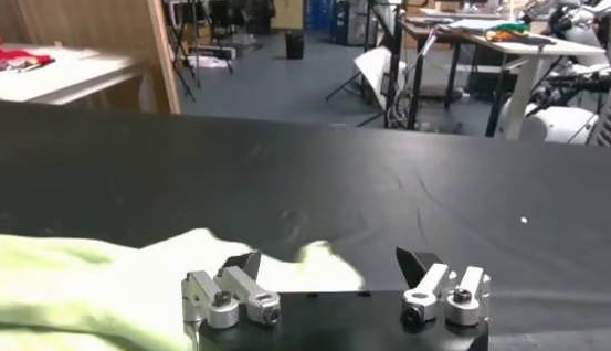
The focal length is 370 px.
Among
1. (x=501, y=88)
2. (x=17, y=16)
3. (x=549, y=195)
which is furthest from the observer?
(x=501, y=88)

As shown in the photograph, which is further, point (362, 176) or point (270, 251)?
point (362, 176)

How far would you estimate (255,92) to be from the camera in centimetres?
363.1

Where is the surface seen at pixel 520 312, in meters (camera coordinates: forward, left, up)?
(0.263, -0.158, -0.101)

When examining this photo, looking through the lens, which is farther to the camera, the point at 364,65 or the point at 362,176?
the point at 364,65

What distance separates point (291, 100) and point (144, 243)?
3133 millimetres

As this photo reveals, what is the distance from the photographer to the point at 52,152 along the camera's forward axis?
49.9 cm

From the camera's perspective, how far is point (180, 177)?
44.1 cm

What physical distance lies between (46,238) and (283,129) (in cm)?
33.5

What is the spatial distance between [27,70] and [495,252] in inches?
43.26

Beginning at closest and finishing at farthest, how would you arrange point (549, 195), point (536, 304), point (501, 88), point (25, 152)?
1. point (536, 304)
2. point (549, 195)
3. point (25, 152)
4. point (501, 88)

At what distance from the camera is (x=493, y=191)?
40.9 cm

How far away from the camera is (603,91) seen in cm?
119.7

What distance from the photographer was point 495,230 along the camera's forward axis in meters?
0.348

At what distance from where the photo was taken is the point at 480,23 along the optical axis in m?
1.640

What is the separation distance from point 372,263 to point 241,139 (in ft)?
0.983

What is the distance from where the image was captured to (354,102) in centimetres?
332.9

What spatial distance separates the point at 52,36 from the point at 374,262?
1.612 metres

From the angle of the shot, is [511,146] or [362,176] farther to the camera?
[511,146]

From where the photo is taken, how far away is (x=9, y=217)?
367 mm

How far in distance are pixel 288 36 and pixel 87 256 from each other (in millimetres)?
5154

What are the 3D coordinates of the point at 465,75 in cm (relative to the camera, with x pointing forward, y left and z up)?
(371.3, -165.8, 103.4)

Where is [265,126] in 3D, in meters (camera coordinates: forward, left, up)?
(0.578, 0.063, 0.078)
